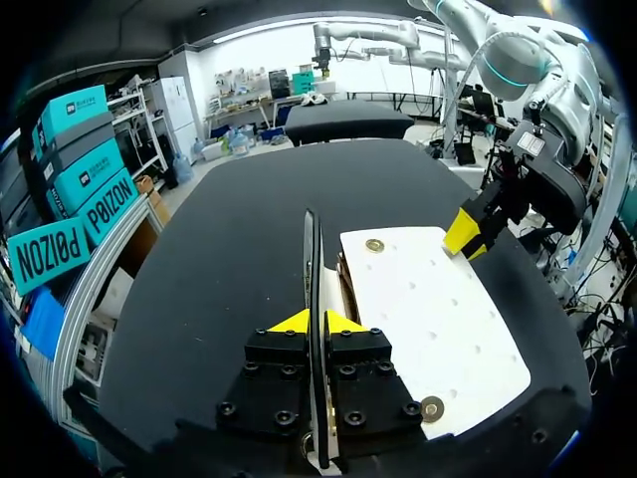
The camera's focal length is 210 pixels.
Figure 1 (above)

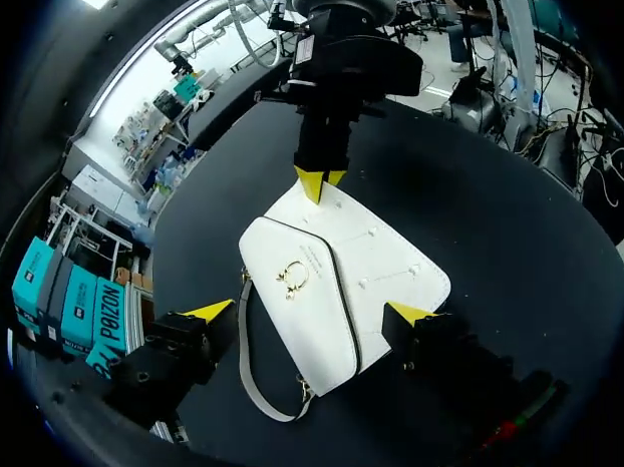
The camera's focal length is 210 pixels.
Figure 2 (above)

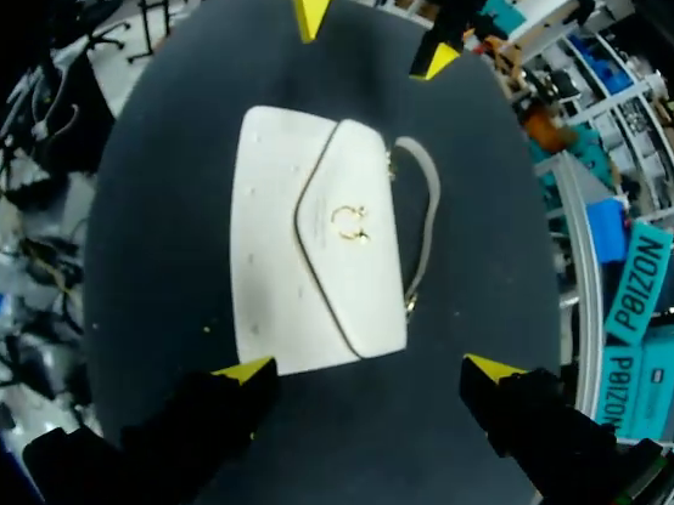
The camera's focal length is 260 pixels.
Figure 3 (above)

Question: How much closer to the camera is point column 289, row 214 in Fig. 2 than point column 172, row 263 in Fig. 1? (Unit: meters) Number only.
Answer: 0.08

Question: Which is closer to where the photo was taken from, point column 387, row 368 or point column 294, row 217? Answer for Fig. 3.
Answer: point column 294, row 217

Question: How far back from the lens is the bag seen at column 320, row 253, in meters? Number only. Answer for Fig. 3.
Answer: 0.17

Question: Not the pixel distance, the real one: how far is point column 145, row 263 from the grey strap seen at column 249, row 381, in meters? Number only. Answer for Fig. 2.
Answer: 3.77

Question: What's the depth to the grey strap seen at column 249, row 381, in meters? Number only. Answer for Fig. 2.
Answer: 0.21

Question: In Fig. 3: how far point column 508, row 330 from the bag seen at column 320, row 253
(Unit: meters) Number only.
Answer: 0.29

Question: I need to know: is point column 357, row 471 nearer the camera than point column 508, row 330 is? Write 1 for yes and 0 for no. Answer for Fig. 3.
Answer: 1

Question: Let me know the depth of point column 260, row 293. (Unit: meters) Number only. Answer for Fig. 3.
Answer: 0.16

